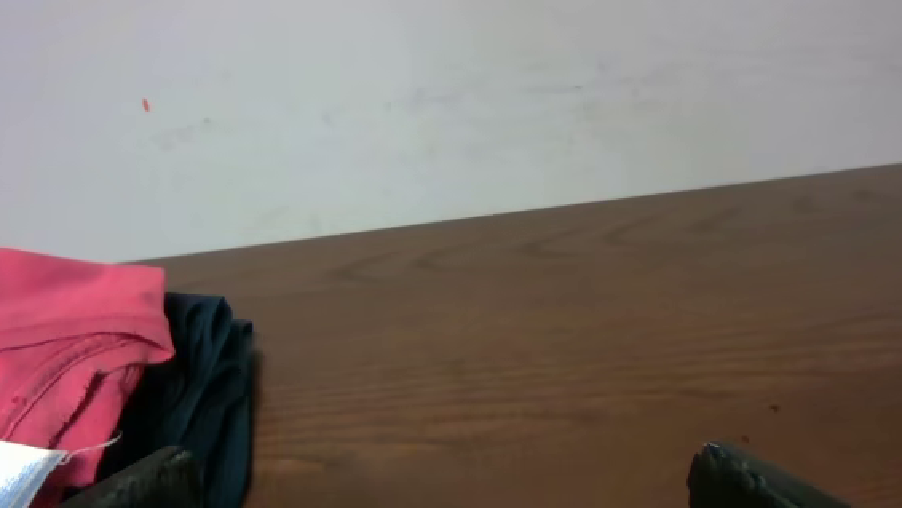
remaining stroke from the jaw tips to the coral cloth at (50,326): 136 mm
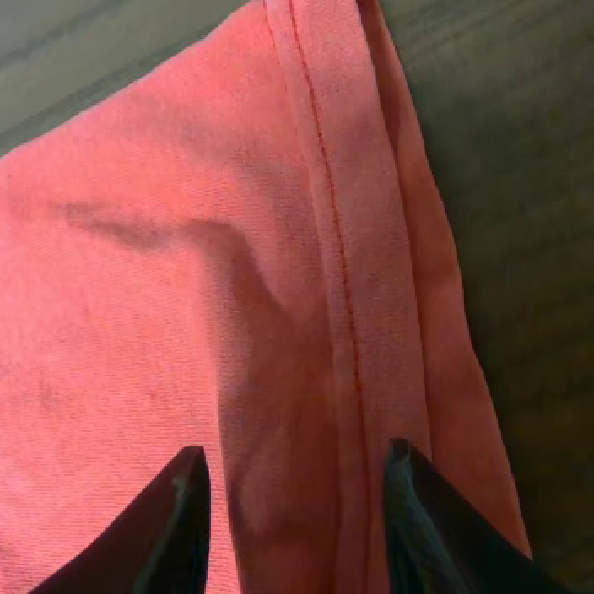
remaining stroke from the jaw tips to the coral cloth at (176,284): 37 mm
